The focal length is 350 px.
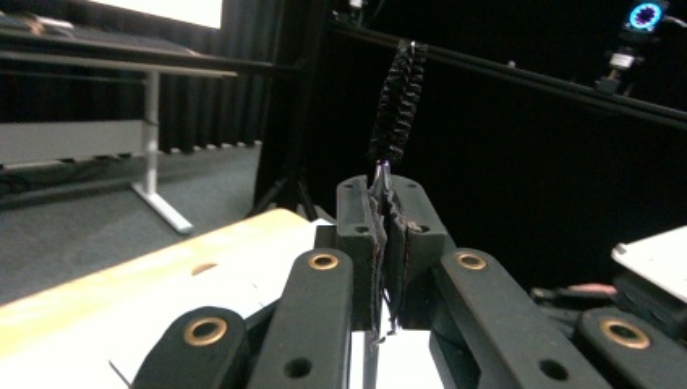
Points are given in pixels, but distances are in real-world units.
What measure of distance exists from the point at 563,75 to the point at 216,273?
3.504ft

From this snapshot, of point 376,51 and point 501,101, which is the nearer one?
point 501,101

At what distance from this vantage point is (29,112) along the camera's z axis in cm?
155.1

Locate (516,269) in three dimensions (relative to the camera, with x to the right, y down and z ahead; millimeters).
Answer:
(575, 249, 1168)

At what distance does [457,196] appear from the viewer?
124.0 centimetres

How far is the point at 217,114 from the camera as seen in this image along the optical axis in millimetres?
2416

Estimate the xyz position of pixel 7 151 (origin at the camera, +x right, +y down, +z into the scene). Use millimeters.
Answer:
(-1224, -159, 1272)

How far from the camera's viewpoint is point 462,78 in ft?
3.794

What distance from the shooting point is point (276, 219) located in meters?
0.694

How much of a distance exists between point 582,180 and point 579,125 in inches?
6.32

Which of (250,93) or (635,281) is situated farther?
(250,93)

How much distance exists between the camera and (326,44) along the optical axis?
1.384 metres

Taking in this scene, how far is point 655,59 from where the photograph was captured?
884 millimetres

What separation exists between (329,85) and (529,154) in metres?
0.805

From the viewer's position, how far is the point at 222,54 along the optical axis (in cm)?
217.5

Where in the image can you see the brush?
(401, 101)

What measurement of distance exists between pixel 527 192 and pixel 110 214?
5.584 feet

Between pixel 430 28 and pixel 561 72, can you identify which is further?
pixel 430 28
